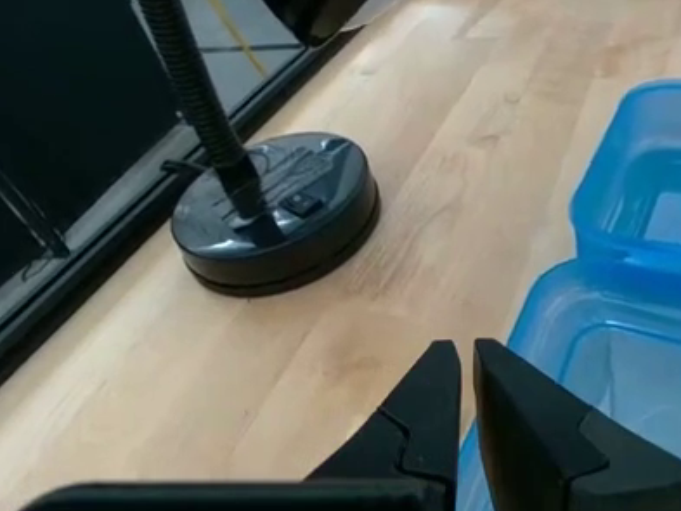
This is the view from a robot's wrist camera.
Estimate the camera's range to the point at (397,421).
0.071 metres or so.

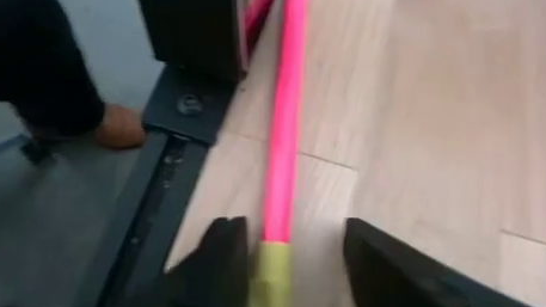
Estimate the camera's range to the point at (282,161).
0.106 metres or so.

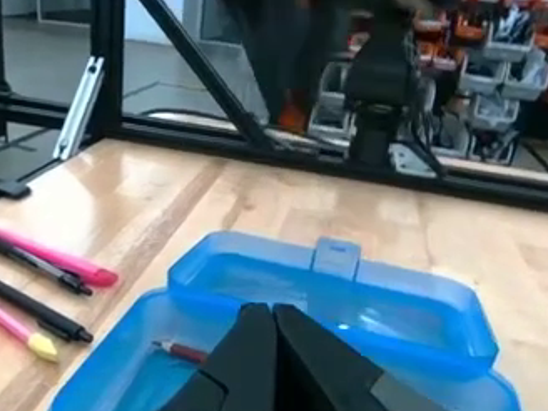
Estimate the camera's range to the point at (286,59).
0.274 metres or so.

